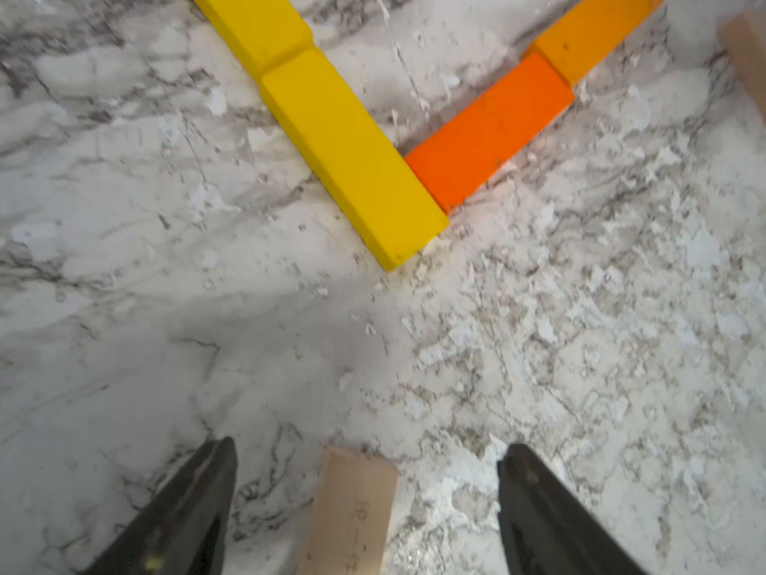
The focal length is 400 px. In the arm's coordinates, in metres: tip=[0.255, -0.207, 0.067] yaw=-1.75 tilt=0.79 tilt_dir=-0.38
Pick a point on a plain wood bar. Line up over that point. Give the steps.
Plain wood bar: at (350, 515)
Going straight down, the gripper lands at: (329, 424)
Gap right in the picture ~ 0.007 m
Gap up in the picture ~ -0.025 m
Picture right, in the arm's axes = (cos(yaw), sin(yaw)) = (cos(-1.75), sin(-1.75)) = (-0.178, -0.984)
Picture up, in the arm's axes = (-sin(yaw), cos(yaw)) = (0.984, -0.178)
Move = gap right * picture right + gap up * picture up = 0.007 * (-0.178, -0.984) + (-0.025) * (0.984, -0.178) = (-0.026, -0.002) m
Goal = tip + move = (0.255, -0.207) + (-0.026, -0.002) = (0.229, -0.209) m
Length of the move = sqrt((-0.026)**2 + (-0.002)**2) = 0.026 m
Lined up before moving (within 0.02 m)? 0.026 >= 0.02, so no
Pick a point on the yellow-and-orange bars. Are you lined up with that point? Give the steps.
Yellow-and-orange bars: at (352, 158)
Going straight down, the gripper lands at: (329, 424)
Gap right in the picture ~ 0.004 m
Gap up in the picture ~ 0.093 m
Picture right, in the arm's axes = (cos(yaw), sin(yaw)) = (cos(-1.75), sin(-1.75)) = (-0.178, -0.984)
Picture up, in the arm's axes = (-sin(yaw), cos(yaw)) = (0.984, -0.178)
Move = gap right * picture right + gap up * picture up = 0.004 * (-0.178, -0.984) + 0.093 * (0.984, -0.178) = (0.091, -0.020) m
Goal = tip + move = (0.255, -0.207) + (0.091, -0.020) = (0.346, -0.227) m
Length of the move = sqrt(0.091**2 + (-0.020)**2) = 0.093 m
Lined up (within 0.02 m)? 0.093 >= 0.02, so no
